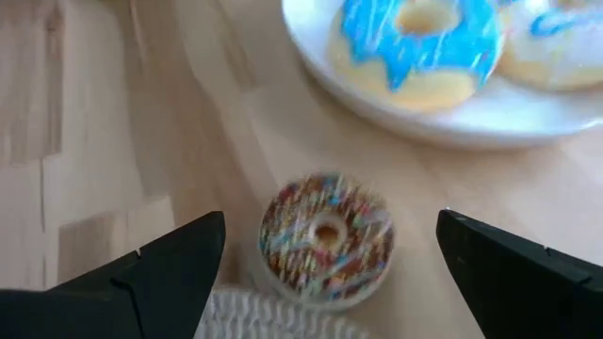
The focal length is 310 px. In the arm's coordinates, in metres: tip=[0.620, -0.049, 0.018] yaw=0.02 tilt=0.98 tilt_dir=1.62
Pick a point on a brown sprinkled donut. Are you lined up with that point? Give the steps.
Brown sprinkled donut: at (326, 235)
Spot straight below the gripper: (337, 222)
Gap right in the image ≈ -0.004 m
Gap up in the image ≈ -0.006 m
Image right, in the arm's axes = (cos(yaw), sin(yaw)) = (cos(0.02), sin(0.02)) = (1.000, 0.020)
Image up, in the arm's axes = (-sin(yaw), cos(yaw)) = (-0.020, 1.000)
Move = gap right · image right + gap up · image up = -0.004 · (1.000, 0.020) + (-0.006) · (-0.020, 1.000) = (-0.004, -0.006) m
Target = tip + move = (0.620, -0.049) + (-0.004, -0.006) = (0.616, -0.055) m
Length of the move = √((-0.004)² + (-0.006)²) = 0.007 m
Lined up (within 0.02 m)? 0.007 < 0.02, so yes
